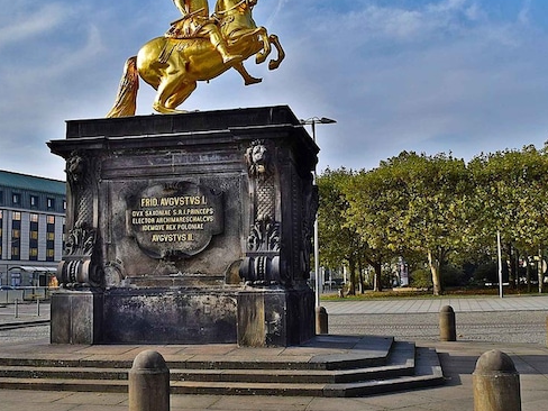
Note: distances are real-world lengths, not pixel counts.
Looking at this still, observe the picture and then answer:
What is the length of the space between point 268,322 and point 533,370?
4519mm

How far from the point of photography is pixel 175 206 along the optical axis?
552 inches

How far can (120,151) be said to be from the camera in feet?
47.4

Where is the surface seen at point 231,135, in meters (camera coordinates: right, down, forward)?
(-0.75, -1.24, 13.73)

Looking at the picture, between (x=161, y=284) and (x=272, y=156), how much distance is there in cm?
303

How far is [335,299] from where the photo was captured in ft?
176

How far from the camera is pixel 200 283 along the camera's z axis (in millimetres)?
13705

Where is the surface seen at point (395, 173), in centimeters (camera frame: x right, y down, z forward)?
(840, -222, 5418)

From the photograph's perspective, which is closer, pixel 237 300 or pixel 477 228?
pixel 237 300

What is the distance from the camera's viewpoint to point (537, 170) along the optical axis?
176 ft

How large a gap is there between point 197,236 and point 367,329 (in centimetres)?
1194

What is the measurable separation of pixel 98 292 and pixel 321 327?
6701mm

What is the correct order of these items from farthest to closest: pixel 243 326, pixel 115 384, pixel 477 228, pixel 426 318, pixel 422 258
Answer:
pixel 422 258 > pixel 477 228 > pixel 426 318 > pixel 243 326 > pixel 115 384

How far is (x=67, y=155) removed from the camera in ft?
47.8

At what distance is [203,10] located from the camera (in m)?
15.2

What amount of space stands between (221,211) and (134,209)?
169 centimetres

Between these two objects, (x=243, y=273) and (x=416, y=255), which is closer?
(x=243, y=273)

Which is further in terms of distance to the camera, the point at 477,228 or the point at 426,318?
the point at 477,228

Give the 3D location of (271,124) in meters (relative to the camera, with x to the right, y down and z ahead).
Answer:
(-0.05, -1.44, 13.75)

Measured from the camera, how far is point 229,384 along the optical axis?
10.8 meters

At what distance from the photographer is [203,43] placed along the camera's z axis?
49.2 feet

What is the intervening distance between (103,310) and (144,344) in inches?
39.3

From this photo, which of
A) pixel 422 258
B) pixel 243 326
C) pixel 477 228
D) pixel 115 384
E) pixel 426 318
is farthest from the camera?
pixel 422 258
